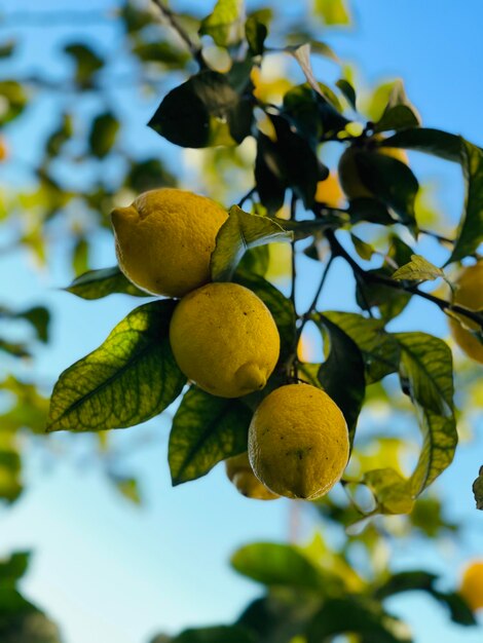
depth of the ripe lemon at column 298, row 442
In inches, please. Leave out the unit. Answer: 27.8
How far is the ripe lemon at column 298, row 442 from the green leaf at column 120, row 376? In inches, please. Leave out the unit. Answer: 4.8
What's the distance from my viewpoint to the lemon at column 166, row 239? In inches, please. Leave out the unit. Answer: 29.4
